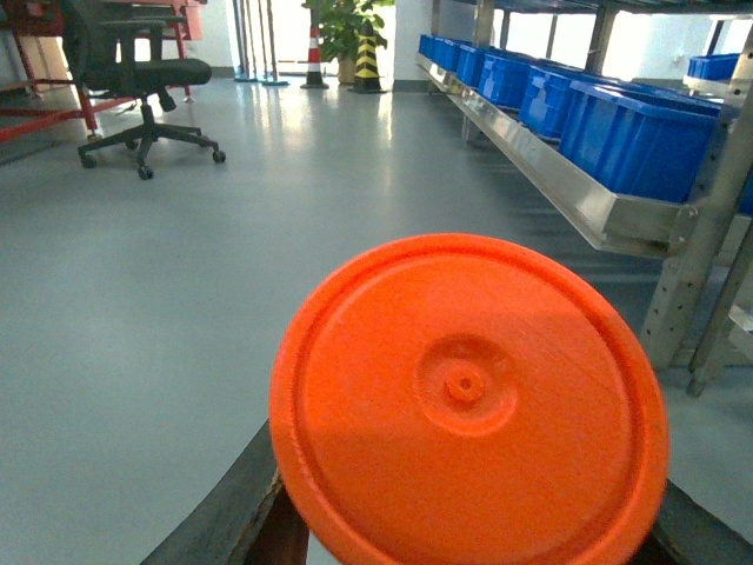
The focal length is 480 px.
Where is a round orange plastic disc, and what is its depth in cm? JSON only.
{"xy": [466, 414], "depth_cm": 6.4}
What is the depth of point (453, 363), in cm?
6.3
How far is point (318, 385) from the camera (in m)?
0.064
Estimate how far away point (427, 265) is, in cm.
6.5
